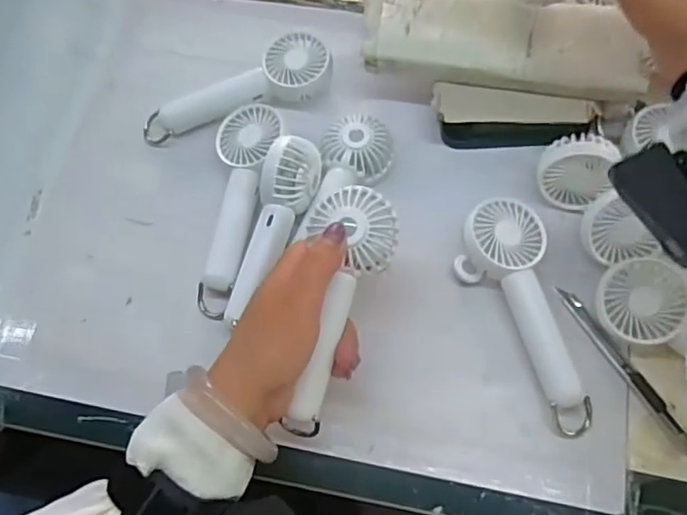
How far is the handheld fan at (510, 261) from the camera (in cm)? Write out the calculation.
Opposite edges: (503, 198), (566, 435)
Real span: about 17.1 cm
Apparent span = sqrt((566 - 503)^2 + (435 - 198)^2) = 245 px
Focal length: about 600 px
Depth = focal length * real span / apparent span = 600 * 17.1 / 245 = 41.9 cm
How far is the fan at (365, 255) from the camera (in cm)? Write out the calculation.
Opposite edges: (381, 193), (283, 427)
Real span: about 15.6 cm
Apparent span = sqrt((381 - 283)^2 + (427 - 193)^2) = 254 px
Depth = focal length * real span / apparent span = 600 * 15.6 / 254 = 36.9 cm
